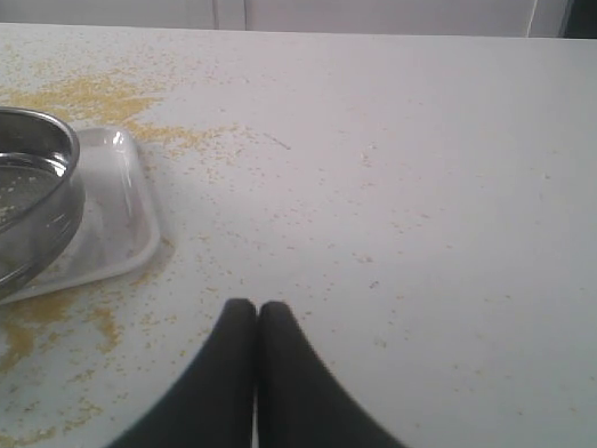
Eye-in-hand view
Lining my fingers up with the white tray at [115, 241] takes a sideways move of 9.5 cm left.
